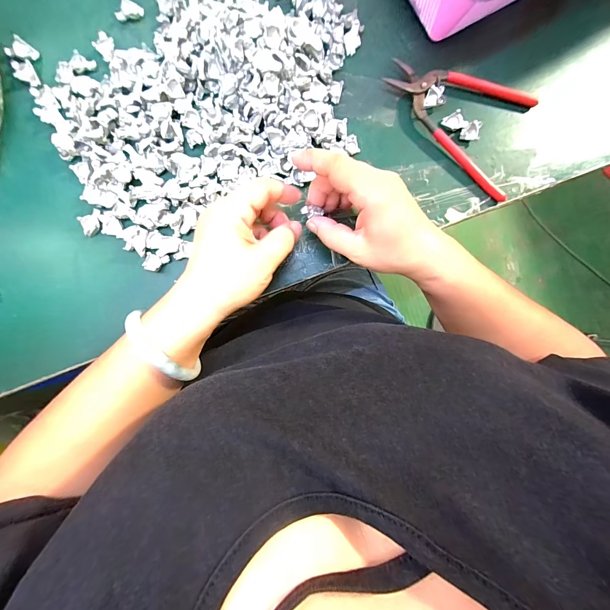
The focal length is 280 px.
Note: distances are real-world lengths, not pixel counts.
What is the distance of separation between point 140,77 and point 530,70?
15.16 inches

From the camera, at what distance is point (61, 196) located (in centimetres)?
25.9

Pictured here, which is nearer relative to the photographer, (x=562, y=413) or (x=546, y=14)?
(x=562, y=413)

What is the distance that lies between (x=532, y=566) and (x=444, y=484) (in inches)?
1.38

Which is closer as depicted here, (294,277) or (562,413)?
(562,413)

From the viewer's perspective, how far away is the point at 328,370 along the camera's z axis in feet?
0.579

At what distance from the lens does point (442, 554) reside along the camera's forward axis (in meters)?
0.110

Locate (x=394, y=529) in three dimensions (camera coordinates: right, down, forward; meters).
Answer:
(0.037, 0.093, 0.117)

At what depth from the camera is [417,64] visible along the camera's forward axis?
0.282 metres

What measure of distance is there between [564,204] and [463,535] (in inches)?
51.96

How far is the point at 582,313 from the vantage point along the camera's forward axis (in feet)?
3.420

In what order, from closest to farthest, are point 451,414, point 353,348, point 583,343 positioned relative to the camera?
point 451,414
point 353,348
point 583,343

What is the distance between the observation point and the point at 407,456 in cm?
13.4

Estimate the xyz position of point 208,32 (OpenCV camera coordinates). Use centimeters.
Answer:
(-8.6, -24.4, 25.2)

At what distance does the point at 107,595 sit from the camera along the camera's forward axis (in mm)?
106

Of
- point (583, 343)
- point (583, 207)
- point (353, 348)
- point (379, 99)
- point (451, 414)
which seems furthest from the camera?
point (583, 207)

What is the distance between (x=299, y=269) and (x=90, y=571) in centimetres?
23.0

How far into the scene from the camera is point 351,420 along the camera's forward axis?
0.481 feet

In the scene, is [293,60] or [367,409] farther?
[293,60]

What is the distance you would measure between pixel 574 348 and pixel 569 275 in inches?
42.45

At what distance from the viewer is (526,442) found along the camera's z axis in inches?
5.22

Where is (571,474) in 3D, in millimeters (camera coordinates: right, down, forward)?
(115, 73, 122)

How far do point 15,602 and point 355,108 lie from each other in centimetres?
39.3
